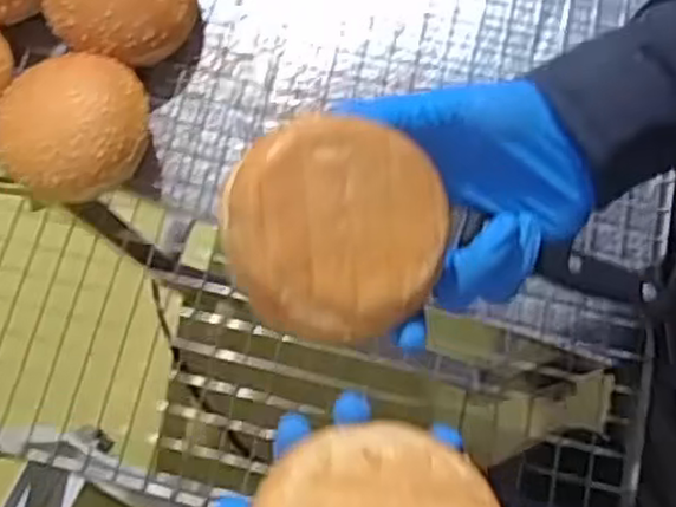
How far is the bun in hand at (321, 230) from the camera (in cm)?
36.3
